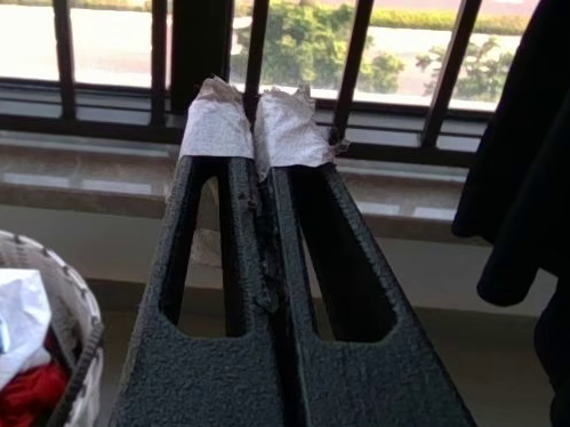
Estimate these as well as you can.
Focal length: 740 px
From the viewpoint of this photo, the point at [0, 193] is one thousand five millimetres away.
As far as I can tell, the point at [369, 192] is one thousand fifty-eight millimetres from the camera.
Relative to the camera, the point at [63, 120] sits at a depth of one thousand sixteen millimetres.
